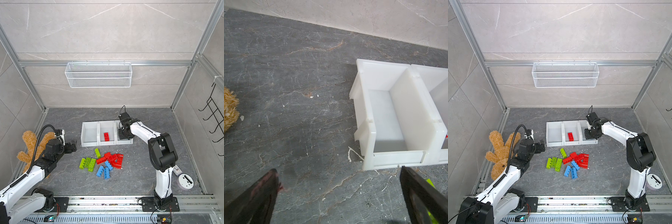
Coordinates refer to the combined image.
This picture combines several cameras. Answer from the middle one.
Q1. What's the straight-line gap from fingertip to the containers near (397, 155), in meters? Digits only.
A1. 0.143

